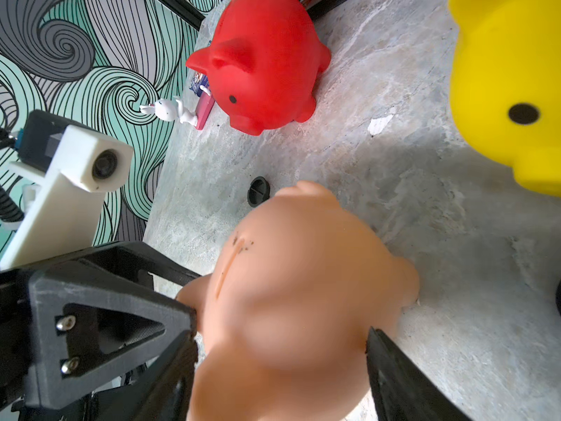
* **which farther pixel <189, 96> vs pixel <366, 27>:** Pixel <189, 96>.
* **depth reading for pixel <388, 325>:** 118 millimetres.
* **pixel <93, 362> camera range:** 121 millimetres.
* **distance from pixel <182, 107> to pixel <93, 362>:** 401 millimetres.
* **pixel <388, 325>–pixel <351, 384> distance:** 32 millimetres.
